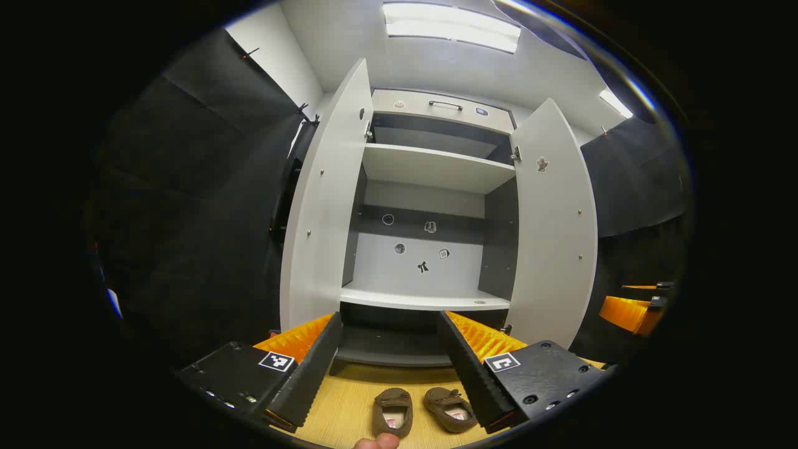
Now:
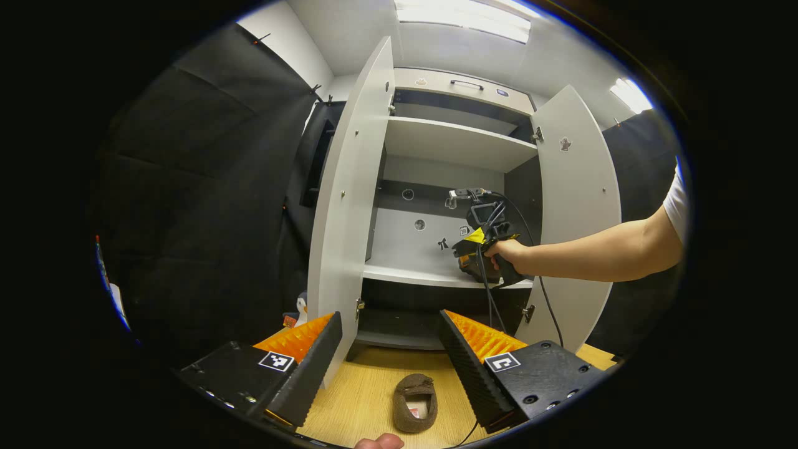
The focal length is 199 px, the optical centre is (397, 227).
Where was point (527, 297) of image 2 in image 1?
[504, 317]
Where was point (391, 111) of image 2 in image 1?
[369, 137]
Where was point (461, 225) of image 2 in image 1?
[441, 248]
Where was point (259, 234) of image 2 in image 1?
[246, 254]
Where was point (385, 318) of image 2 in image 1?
[366, 337]
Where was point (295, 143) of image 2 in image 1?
[281, 165]
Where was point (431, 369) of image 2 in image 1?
[407, 384]
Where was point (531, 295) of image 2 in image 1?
[508, 315]
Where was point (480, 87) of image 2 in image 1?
[459, 107]
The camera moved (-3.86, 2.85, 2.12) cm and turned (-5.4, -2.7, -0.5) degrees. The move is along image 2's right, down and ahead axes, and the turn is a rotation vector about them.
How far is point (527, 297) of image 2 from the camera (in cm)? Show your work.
In image 1: (504, 317)
Lens distortion: too large to triangulate
Depth ≈ 44.1 cm
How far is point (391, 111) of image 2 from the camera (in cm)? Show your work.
In image 1: (369, 137)
Lens distortion: too large to triangulate
Depth ≈ 47.4 cm
